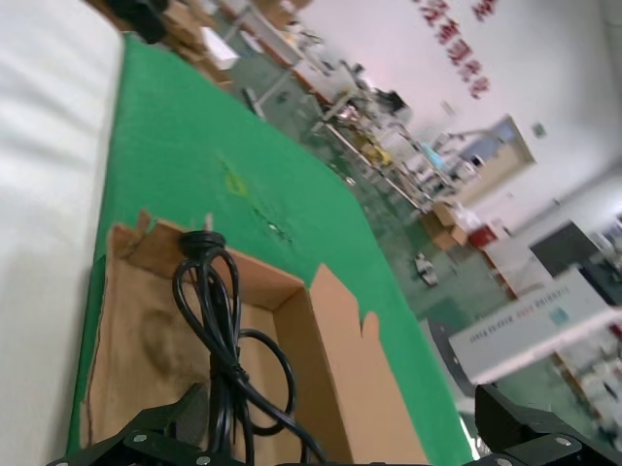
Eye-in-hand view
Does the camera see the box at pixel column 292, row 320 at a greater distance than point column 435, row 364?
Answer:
no
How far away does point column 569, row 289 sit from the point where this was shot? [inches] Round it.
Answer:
roughly 81in
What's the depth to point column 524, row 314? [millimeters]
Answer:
roughly 2150mm
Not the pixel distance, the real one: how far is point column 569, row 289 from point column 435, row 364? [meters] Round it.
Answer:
roughly 1.82m
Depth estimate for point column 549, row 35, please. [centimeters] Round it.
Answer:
roughly 503cm
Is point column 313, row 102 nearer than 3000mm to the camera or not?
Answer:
no
